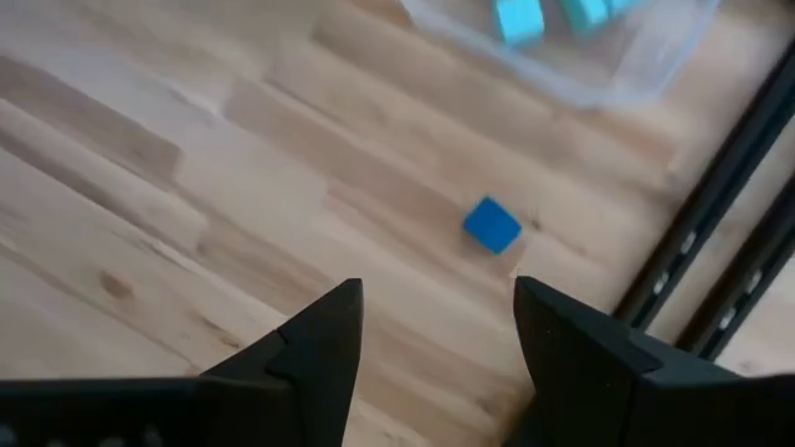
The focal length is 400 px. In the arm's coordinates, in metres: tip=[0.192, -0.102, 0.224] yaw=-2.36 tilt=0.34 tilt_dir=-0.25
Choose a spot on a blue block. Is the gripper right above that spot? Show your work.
Blue block: pixel (492, 225)
Where the gripper would land: (466, 228)
Offset right in the picture ~ 0.020 m
Offset up in the picture ~ 0.003 m
Picture right, in the arm's axes = (cos(yaw), sin(yaw)) = (cos(-2.36), sin(-2.36)) = (-0.710, -0.704)
Picture up, in the arm's axes = (-sin(yaw), cos(yaw)) = (0.704, -0.710)
Move = offset right * picture right + offset up * picture up = 0.020 * (-0.710, -0.704) + 0.003 * (0.704, -0.710) = (-0.012, -0.016) m
Target = tip + move = (0.192, -0.102) + (-0.012, -0.016) = (0.180, -0.118) m
Length of the move = sqrt((-0.012)**2 + (-0.016)**2) = 0.02000 m
Lined up (within 0.02 m)? 0.02000 >= 0.02, so no
